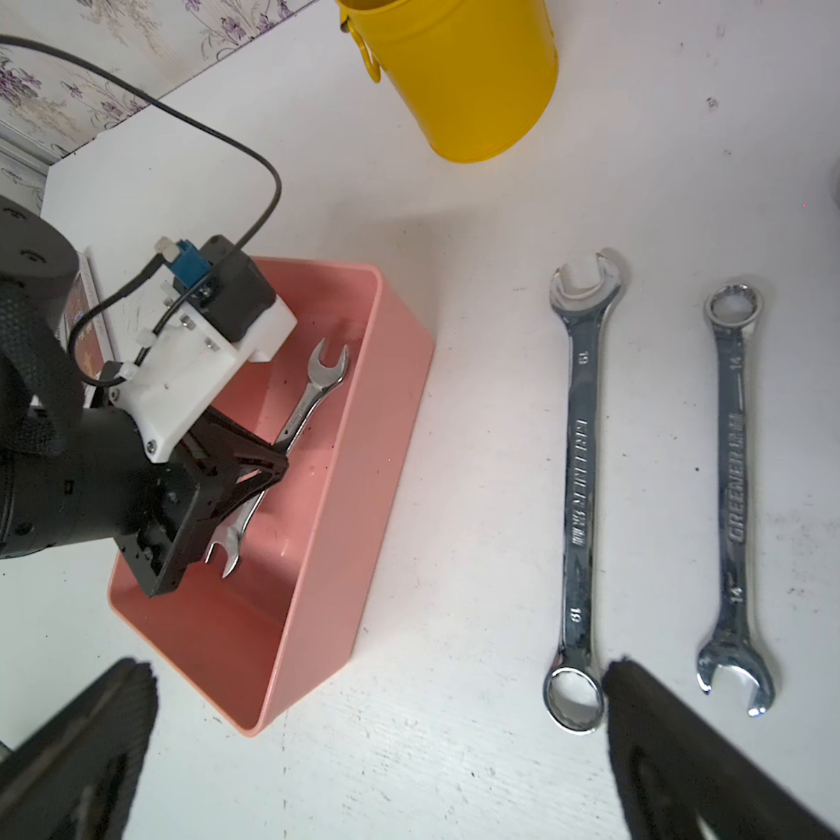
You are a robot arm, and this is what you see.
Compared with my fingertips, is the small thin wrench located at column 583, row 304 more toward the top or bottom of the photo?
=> The small thin wrench located at column 583, row 304 is closer to the top edge than the fingertips.
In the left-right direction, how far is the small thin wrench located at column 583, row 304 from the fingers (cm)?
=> Something like 12 cm to the right.
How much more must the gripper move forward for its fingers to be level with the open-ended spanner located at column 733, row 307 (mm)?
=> 165 mm.
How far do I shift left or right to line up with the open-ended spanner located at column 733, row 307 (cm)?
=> Maybe 18 cm to the right.
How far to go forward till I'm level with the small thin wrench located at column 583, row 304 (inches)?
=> 8 in or so.
